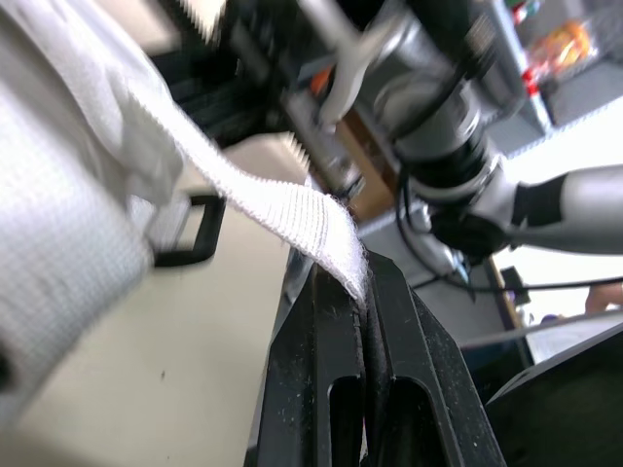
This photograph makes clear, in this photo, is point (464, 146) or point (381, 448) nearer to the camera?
point (381, 448)

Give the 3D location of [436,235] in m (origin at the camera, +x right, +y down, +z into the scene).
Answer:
(0.099, 0.002, 0.312)

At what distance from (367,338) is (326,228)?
0.022 metres

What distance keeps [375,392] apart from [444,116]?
0.206 meters

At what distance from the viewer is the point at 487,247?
0.298 m

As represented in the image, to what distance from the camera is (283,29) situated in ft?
0.398

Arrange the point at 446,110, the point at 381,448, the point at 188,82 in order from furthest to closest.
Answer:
the point at 446,110, the point at 188,82, the point at 381,448

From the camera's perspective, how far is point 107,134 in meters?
0.063

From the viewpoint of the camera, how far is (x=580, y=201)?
0.871ft

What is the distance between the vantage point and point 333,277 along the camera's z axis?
74mm

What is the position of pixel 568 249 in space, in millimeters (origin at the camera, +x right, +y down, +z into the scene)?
(191, 12, 286)

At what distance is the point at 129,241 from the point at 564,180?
30.5cm

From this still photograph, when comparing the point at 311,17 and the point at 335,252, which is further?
the point at 311,17

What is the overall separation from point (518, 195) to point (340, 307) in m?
0.273

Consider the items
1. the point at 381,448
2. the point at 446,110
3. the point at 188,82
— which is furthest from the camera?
the point at 446,110

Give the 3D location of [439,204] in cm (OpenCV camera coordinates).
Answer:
(9.4, -2.1, 28.9)

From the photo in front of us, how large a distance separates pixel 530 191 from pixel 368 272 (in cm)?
26.5

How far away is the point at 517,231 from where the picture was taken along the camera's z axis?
0.291 m

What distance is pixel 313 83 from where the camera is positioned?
0.136 m

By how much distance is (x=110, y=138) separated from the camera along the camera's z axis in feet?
0.210

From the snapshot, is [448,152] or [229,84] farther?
[448,152]

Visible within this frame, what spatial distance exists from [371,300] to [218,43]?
103mm

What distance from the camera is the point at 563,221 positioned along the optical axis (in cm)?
27.3
